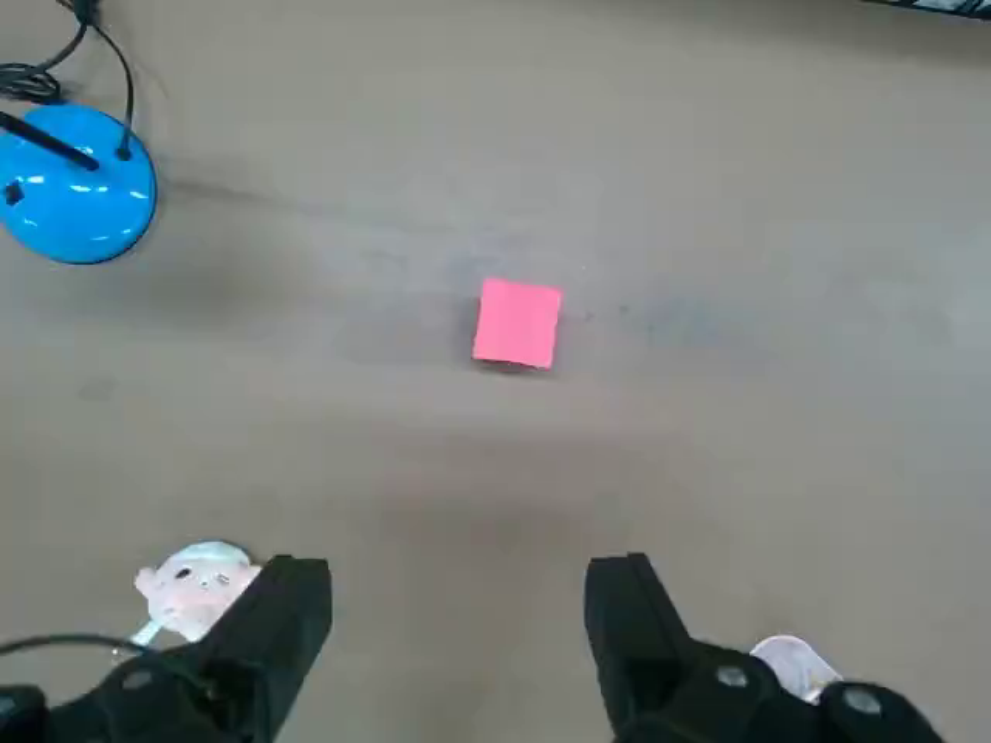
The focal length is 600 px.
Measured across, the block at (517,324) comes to sixty-one millimetres.
